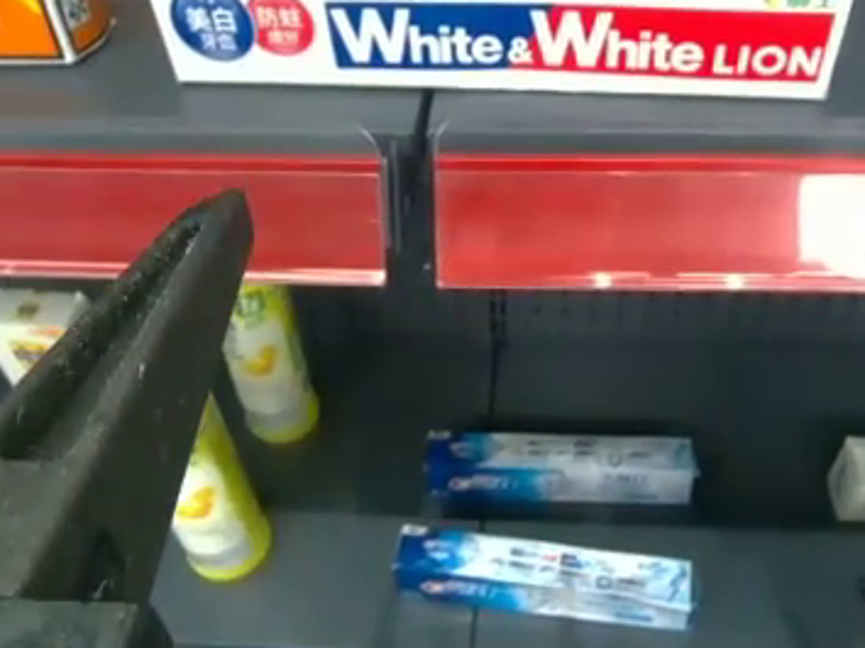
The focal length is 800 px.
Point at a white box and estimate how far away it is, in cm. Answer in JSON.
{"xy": [685, 8], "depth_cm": 23.2}
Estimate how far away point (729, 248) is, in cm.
24.0
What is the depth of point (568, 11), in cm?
23.5
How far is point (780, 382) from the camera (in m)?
0.69
